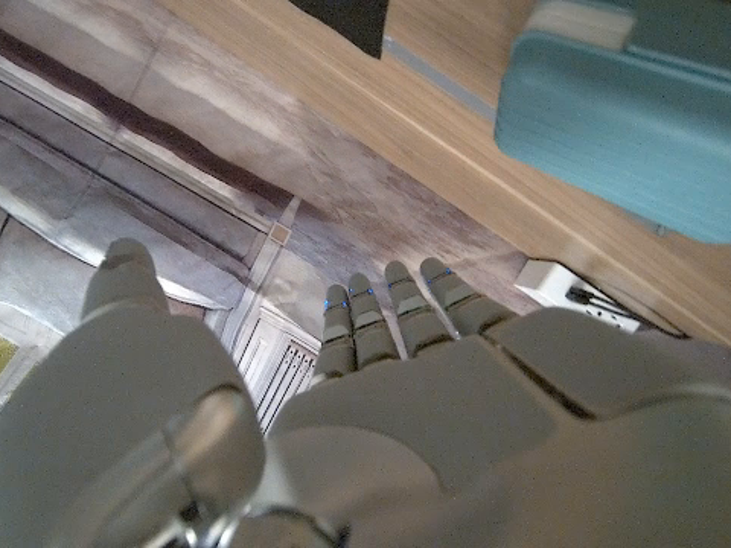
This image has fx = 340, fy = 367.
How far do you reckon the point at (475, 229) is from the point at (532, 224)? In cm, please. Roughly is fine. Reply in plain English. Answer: ~13 centimeters
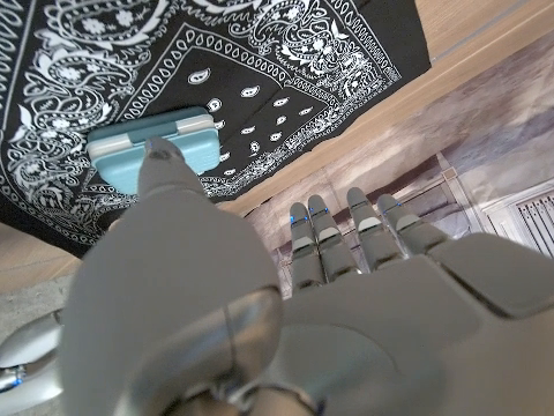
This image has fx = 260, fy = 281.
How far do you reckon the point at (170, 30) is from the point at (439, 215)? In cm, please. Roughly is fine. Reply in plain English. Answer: ~66 centimeters
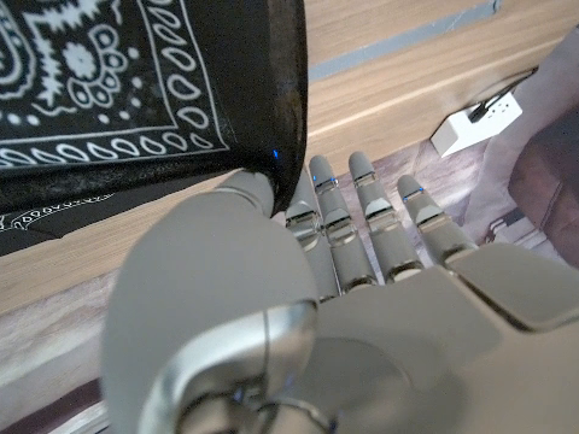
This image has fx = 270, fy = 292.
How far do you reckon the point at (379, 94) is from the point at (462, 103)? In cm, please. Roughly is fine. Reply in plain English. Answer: ~22 centimeters
